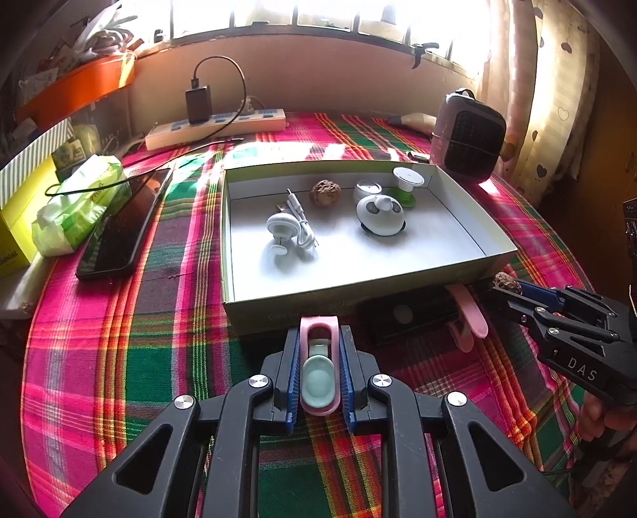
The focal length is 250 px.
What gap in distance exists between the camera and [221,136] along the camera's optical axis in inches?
13.47

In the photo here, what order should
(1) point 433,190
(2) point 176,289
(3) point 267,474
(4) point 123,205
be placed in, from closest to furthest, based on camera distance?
(3) point 267,474, (2) point 176,289, (4) point 123,205, (1) point 433,190

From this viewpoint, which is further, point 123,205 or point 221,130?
point 221,130

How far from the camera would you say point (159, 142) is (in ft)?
1.029

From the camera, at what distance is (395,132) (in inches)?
17.12

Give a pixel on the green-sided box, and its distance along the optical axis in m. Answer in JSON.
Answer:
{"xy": [358, 287], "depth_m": 0.130}

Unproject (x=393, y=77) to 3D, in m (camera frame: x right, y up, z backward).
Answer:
(0.185, 0.473, -0.444)

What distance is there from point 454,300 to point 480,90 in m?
0.615

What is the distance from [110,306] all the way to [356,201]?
0.238 metres

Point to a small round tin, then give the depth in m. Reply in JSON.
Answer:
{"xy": [367, 190], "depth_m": 0.219}

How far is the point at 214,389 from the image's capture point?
11.8 centimetres

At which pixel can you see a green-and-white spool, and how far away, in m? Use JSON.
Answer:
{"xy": [407, 184], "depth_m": 0.222}

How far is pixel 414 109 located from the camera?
0.515 metres

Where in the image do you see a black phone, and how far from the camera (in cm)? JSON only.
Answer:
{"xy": [120, 231], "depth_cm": 17.4}

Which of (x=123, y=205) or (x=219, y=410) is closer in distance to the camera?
(x=219, y=410)

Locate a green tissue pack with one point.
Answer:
[76,207]

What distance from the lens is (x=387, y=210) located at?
0.662ft

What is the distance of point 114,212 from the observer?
194mm

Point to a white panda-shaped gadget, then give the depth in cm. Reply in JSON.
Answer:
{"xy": [380, 215], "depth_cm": 20.1}

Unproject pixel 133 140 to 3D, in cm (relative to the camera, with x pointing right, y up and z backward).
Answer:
(-40.4, 28.6, -36.6)

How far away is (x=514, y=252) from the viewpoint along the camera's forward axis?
0.551 feet

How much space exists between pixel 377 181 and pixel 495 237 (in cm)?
13.9

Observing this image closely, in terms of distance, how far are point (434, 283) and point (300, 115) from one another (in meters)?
0.456
